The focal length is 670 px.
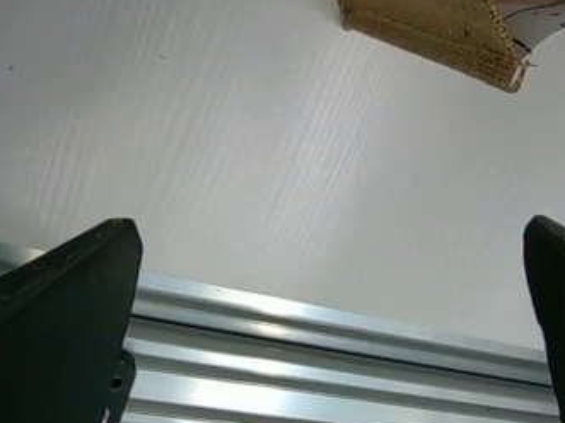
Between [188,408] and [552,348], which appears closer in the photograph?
[552,348]

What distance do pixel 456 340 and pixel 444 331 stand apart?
0.013 m

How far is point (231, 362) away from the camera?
417 millimetres

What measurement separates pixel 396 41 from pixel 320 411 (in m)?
0.263

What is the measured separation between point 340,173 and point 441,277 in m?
0.106

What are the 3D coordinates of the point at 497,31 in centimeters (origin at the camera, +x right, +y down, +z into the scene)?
(6.8, -5.7, 20.2)

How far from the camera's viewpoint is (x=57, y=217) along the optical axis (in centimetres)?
35.5

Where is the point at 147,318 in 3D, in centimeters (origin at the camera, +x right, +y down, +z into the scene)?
(-7.8, 6.1, 39.9)

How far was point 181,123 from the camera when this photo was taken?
0.351 metres

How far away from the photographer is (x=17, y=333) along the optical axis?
0.098m

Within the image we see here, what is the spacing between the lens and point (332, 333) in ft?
1.424

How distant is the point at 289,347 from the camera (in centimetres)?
43.1

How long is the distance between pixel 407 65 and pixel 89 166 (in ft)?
0.592

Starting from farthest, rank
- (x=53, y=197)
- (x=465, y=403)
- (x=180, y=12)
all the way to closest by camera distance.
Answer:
(x=465, y=403)
(x=53, y=197)
(x=180, y=12)

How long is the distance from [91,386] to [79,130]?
0.235 m

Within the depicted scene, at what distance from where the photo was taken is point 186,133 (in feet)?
1.161

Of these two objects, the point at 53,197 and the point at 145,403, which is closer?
the point at 53,197

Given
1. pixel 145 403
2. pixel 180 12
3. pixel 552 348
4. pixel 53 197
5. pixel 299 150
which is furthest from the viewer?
pixel 145 403

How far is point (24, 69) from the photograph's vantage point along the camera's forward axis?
1.055 ft

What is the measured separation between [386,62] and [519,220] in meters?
0.149

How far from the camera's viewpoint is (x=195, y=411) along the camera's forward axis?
16.68 inches

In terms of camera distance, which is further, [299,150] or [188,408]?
[188,408]

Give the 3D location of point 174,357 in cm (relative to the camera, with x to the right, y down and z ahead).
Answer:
(-6.3, 8.5, 40.7)
